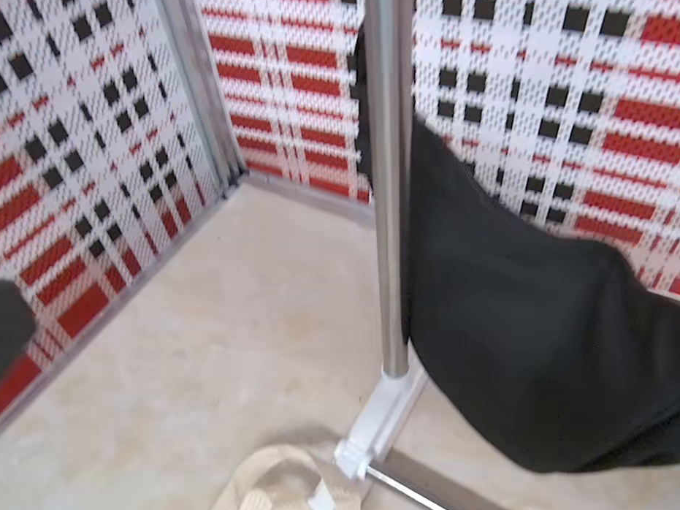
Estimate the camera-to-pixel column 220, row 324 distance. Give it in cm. Approx. 56.4 centimetres.
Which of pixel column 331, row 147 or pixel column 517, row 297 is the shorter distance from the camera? Pixel column 517, row 297.
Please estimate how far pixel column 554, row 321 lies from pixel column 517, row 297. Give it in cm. Approx. 2.8 centimetres.
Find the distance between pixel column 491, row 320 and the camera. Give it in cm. Approx. 34.1 centimetres.
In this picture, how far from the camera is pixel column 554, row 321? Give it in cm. Approx. 30.7 centimetres.
